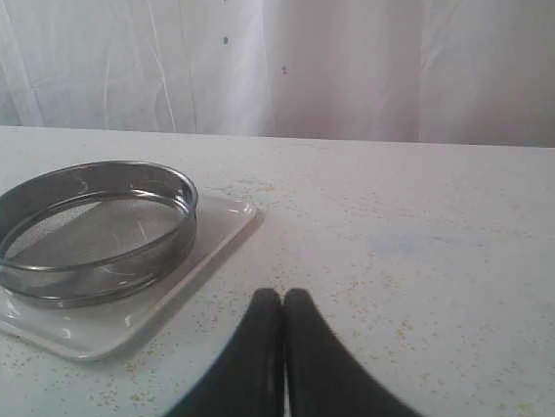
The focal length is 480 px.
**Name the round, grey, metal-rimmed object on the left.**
A sieve

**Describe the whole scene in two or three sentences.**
A light, speckled and slightly worn surface fills most of the view, with a pale tray holding a round metal sieve on the left side. The right side of the surface is clear, and a whitish, sheet-like backdrop stands behind it. Two dark, pointed gripper fingers extend up from the bottom of the picture.

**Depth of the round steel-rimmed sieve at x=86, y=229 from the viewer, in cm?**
I'd estimate 54.2 centimetres.

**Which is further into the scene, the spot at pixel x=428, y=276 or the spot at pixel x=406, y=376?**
I think the spot at pixel x=428, y=276.

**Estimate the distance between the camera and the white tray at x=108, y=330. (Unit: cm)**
Estimated at 39.8 centimetres.

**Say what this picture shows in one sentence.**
A round metal sieve sits on a pale tray on a speckled light surface, with dark gripper fingers reaching in from the bottom edge.

